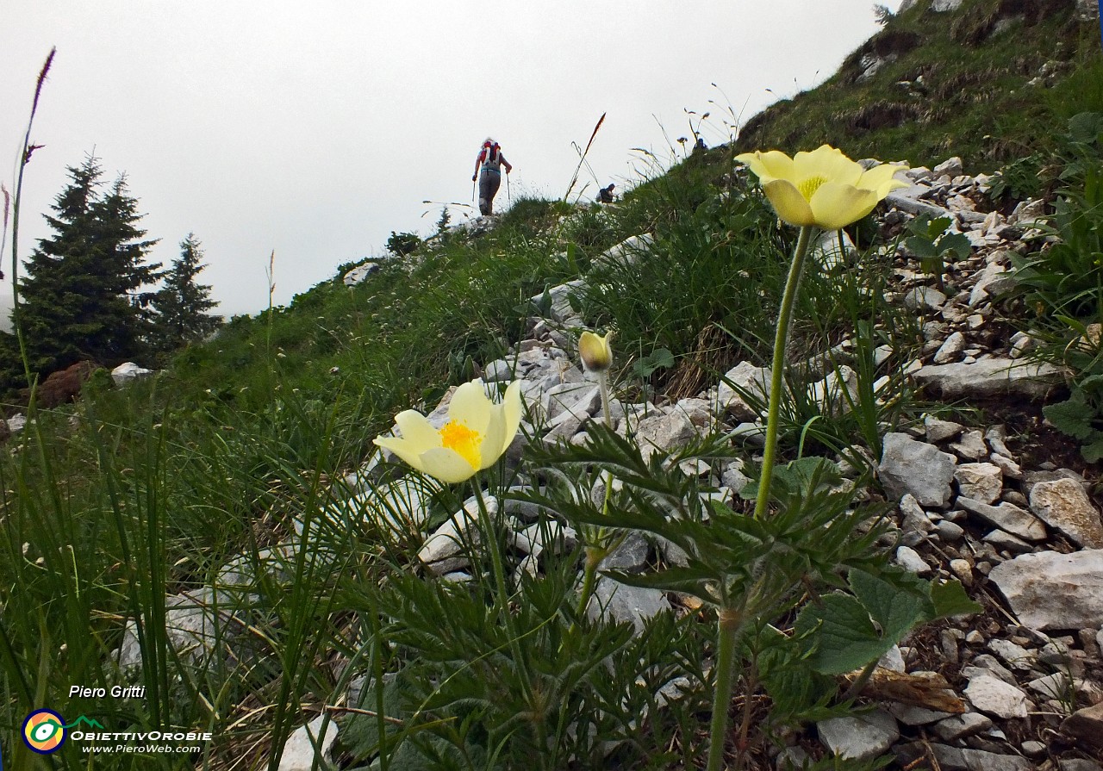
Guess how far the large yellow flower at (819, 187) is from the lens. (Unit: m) Estimated at 0.251 m.
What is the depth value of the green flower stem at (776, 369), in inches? I'd estimate 9.4 in.
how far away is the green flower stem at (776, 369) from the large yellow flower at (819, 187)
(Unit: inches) Just about 2.8 in.
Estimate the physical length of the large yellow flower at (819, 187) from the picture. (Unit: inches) Roughly 2.5 in at its longest.
